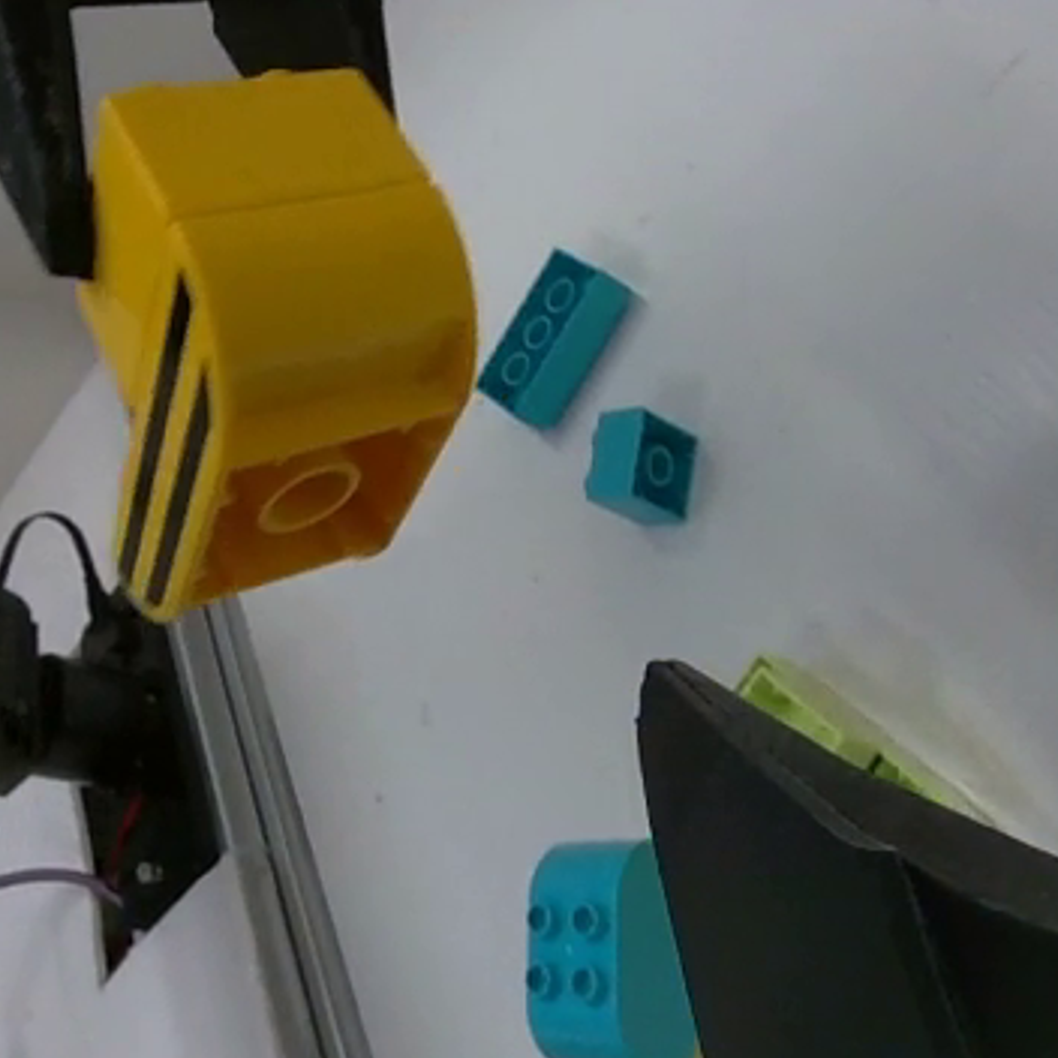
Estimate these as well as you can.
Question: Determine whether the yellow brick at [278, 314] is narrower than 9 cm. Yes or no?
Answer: yes

